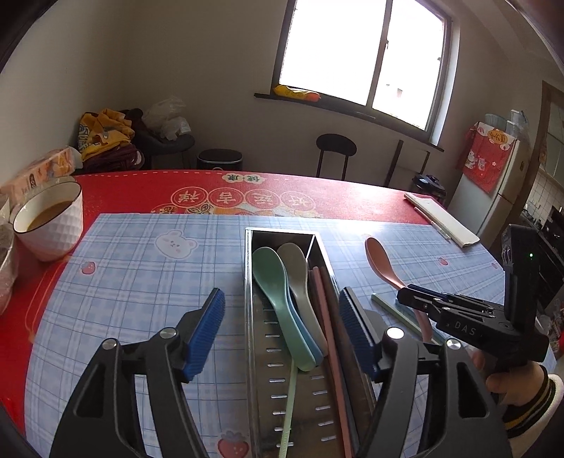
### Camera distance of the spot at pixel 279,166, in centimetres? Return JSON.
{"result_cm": 124.8}

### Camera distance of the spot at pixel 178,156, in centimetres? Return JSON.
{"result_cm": 100.7}

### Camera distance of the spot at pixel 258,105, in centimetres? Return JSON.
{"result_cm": 102.0}

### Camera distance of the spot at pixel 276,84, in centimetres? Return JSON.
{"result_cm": 100.0}

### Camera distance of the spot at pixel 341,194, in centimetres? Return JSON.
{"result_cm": 51.1}

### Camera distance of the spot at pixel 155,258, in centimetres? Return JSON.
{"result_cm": 25.2}

